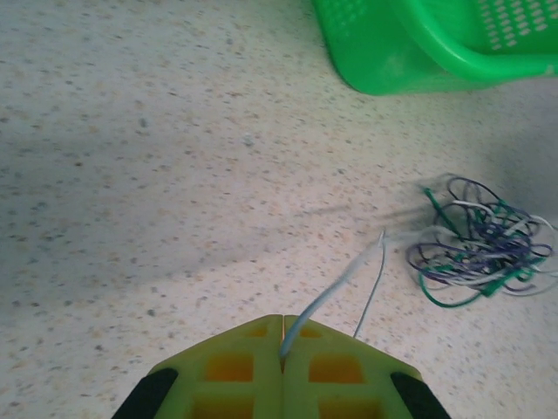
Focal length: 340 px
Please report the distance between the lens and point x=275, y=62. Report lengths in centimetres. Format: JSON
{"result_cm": 24.1}
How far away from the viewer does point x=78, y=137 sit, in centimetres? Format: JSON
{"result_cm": 17.6}
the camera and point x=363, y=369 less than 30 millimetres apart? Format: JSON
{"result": false}
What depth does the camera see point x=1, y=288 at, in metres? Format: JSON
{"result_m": 0.151}
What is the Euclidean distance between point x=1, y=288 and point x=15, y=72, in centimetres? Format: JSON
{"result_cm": 10.7}
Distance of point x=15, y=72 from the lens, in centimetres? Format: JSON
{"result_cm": 17.0}
